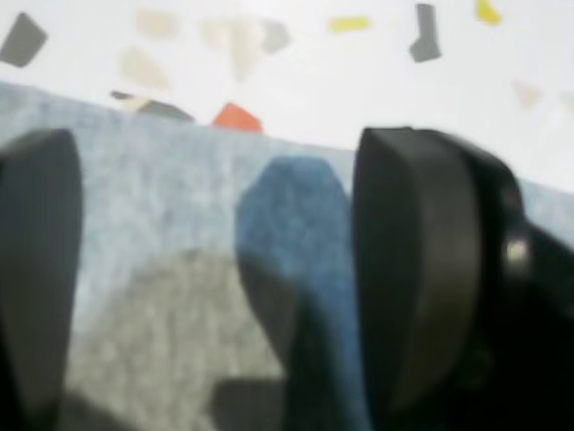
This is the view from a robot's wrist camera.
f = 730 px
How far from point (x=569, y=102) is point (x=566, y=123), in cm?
Roughly 0.5 centimeters in a straight line.
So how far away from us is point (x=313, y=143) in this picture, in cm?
Looks like 14.7 centimeters.
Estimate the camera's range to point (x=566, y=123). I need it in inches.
6.2 inches, roughly.
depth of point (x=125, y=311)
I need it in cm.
Point (x=125, y=311) sits about 12.6 centimeters away.
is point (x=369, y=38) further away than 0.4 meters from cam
no
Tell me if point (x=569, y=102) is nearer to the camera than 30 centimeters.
yes
